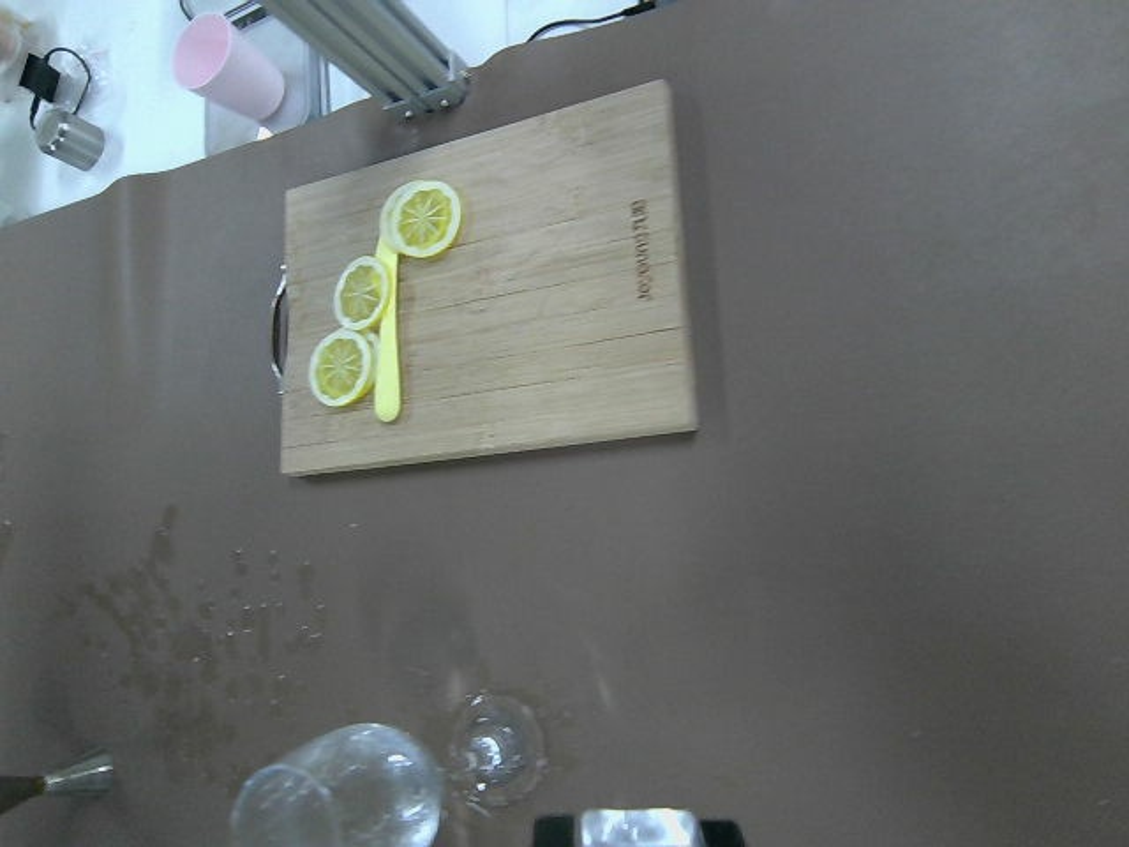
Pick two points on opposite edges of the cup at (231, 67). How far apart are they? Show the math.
Actual size ≈ 6.6 cm
Endpoints: (204, 96), (253, 45)
Size in pixels = √((253 − 204)² + (96 − 45)²) = 71 px
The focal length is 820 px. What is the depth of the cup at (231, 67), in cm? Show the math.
Distance from the camera = focal length × actual size ÷ size in pixels = 820 × 6.6 ÷ 71 = 76.2 cm
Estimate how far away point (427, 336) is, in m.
0.591
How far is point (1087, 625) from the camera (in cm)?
41.2
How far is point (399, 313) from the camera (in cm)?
60.5
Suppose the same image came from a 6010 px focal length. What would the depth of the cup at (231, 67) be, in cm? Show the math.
Distance from the camera = focal length × actual size ÷ size in pixels = 6010 × 6.6 ÷ 71 = 558.7 cm
